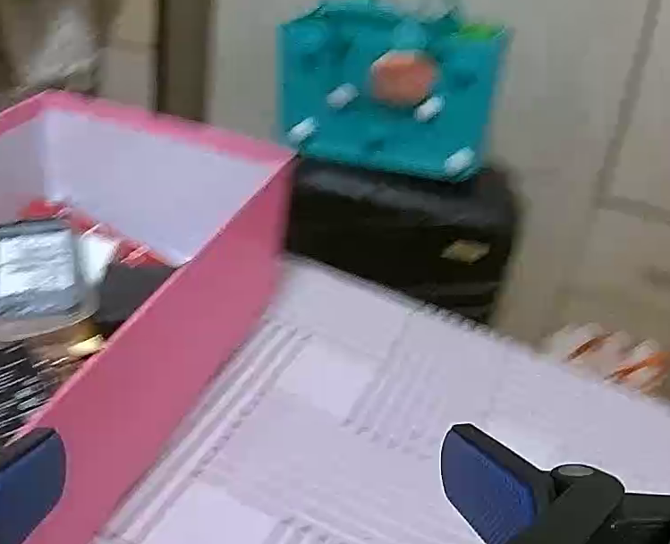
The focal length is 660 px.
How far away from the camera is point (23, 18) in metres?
1.155

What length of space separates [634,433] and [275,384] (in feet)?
0.826

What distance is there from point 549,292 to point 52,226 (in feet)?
3.259

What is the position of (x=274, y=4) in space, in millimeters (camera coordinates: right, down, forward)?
(-93, -448, 1053)

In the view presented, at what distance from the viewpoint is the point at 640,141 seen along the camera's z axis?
1.017m

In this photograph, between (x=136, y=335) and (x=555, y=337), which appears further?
(x=555, y=337)

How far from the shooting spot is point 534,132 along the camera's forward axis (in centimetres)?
106.2

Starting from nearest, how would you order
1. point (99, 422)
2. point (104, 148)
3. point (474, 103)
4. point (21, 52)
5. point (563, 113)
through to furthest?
point (99, 422) < point (104, 148) < point (474, 103) < point (563, 113) < point (21, 52)

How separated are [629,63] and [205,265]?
89.1 cm

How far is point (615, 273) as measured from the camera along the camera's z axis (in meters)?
1.155

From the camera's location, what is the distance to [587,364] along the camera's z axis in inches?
46.38

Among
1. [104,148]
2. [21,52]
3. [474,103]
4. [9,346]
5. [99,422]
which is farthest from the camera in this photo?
[21,52]

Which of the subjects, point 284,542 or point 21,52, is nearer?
point 284,542

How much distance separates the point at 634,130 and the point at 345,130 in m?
0.487

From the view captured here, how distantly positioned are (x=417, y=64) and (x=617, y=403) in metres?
0.552

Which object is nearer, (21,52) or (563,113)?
(563,113)

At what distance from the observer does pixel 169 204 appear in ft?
1.537

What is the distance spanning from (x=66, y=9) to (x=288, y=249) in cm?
69.2

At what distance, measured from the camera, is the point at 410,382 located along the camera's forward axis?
0.431 metres

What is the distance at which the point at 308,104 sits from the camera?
0.942 metres

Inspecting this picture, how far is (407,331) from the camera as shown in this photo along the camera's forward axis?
47.4cm

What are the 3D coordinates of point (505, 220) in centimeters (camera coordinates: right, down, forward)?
(24.7, -7.4, 93.7)

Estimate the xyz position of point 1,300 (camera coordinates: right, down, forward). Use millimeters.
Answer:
(-197, 16, 361)
